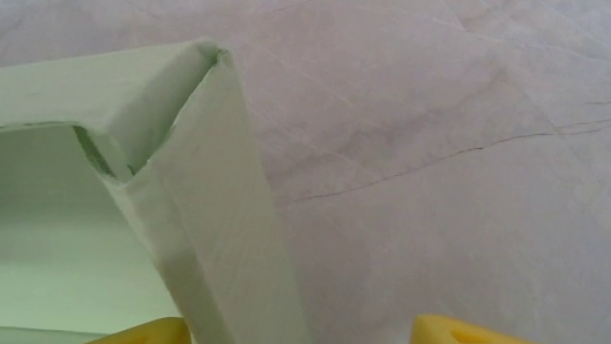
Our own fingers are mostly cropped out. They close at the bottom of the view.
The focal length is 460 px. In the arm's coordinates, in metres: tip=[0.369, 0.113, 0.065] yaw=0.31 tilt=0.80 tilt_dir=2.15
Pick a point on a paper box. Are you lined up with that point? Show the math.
Paper box: pixel (160, 234)
Where the gripper would land if lowered vertically: (345, 329)
Error right in the image: about -0.010 m
Error up in the image: about 0.016 m
Image right, in the arm's axes = (cos(yaw), sin(yaw)) = (cos(0.31), sin(0.31)) = (0.952, 0.305)
Image up, in the arm's axes = (-sin(yaw), cos(yaw)) = (-0.305, 0.952)
Move = error right * image right + error up * image up = -0.010 * (0.952, 0.305) + 0.016 * (-0.305, 0.952) = (-0.014, 0.012) m
Target = tip + move = (0.369, 0.113) + (-0.014, 0.012) = (0.355, 0.125) m
Distance to move = sqrt((-0.014)^2 + 0.012^2) = 0.018 m
Lined up (within 0.02 m)? 0.018 < 0.02, so yes
